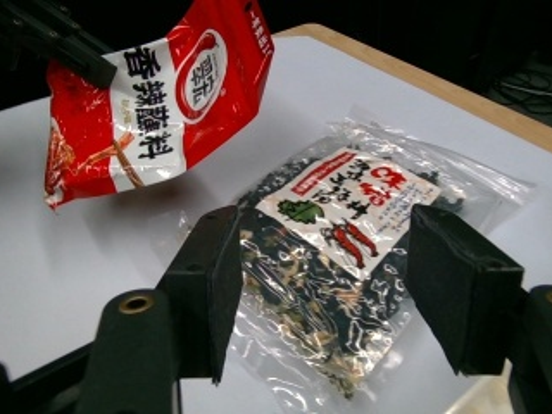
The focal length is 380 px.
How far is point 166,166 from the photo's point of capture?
0.925 ft

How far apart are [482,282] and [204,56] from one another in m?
0.273

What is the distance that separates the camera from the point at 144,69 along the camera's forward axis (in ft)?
0.976

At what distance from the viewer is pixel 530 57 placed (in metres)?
1.836

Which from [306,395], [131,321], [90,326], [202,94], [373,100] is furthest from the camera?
[373,100]

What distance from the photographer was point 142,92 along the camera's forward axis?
29.9cm

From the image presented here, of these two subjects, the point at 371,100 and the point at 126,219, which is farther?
the point at 371,100

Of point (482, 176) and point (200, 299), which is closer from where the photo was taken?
point (200, 299)

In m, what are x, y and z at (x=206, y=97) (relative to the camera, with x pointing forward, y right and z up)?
(0.294, -0.054, 0.085)

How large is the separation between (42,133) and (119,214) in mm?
185

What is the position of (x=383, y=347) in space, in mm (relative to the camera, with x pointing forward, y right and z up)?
(223, 65, -85)

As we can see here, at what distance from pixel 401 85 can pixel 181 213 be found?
31.4 centimetres

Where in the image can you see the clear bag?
(351, 202)

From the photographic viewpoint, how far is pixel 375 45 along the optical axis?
1509mm

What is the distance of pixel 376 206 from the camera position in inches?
11.41

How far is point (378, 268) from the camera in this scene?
0.252 meters

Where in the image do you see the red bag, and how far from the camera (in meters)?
(161, 111), 0.297 meters

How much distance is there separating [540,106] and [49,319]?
6.345 feet

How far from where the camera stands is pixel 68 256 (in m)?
0.310
